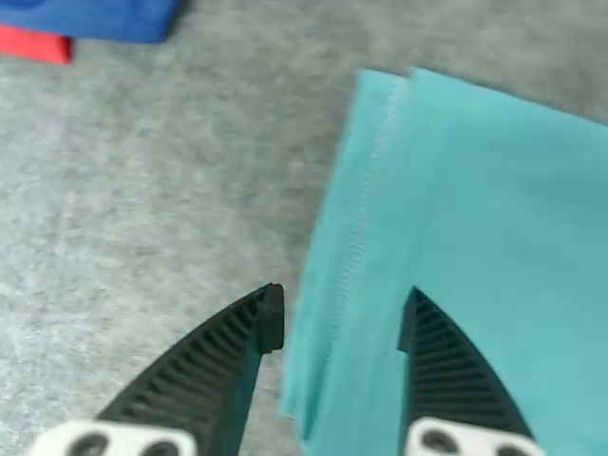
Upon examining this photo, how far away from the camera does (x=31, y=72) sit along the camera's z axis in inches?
6.71

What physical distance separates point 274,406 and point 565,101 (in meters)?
0.158

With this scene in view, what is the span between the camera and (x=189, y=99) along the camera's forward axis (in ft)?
0.538

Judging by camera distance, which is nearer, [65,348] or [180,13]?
[180,13]

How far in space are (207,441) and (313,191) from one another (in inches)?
4.09

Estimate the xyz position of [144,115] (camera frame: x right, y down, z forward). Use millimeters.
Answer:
(-65, -44, 168)

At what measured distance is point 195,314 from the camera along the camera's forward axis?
0.178 m

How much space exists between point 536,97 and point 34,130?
19.2 cm

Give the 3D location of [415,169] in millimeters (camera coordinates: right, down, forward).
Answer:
(37, -21, 155)

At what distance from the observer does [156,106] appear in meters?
0.166

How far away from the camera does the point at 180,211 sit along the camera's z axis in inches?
6.76

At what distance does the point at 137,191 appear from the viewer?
173 millimetres

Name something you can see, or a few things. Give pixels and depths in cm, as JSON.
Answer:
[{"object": "grey table", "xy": [123, 190], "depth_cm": 17.4}, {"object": "teal shirt", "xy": [475, 209], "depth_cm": 15.3}]

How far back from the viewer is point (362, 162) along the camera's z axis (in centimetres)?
15.8

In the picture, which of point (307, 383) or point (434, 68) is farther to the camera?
point (307, 383)

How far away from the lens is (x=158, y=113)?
0.547 ft

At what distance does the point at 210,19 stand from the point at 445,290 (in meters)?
0.132
